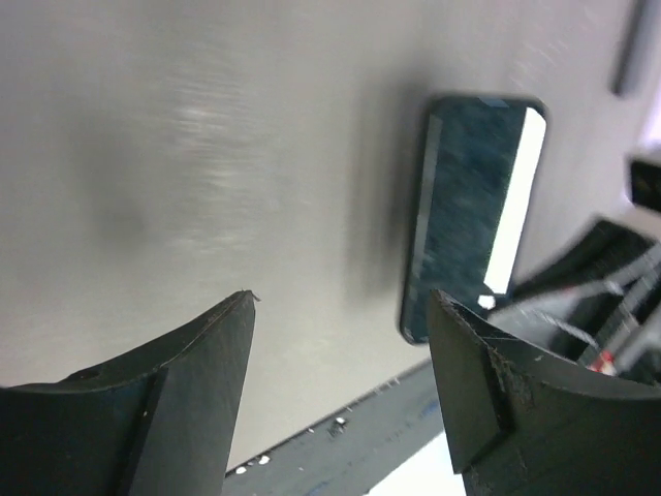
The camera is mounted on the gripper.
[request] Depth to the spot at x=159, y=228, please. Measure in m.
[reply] 0.169
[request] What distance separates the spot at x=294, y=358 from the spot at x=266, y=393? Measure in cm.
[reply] 2.7
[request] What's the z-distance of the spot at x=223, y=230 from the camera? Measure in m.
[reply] 0.190
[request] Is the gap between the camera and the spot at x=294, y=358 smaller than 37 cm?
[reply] yes
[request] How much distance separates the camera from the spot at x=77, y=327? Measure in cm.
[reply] 16.1
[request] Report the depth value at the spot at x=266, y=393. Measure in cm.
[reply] 24.7
